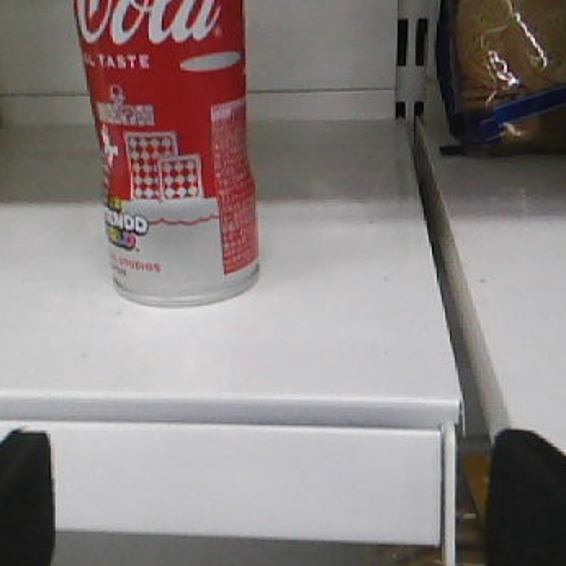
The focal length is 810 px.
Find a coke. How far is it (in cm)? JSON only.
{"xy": [166, 107], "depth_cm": 24.2}
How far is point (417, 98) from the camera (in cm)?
52.2
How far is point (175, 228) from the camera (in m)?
0.257
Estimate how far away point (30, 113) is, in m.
0.547
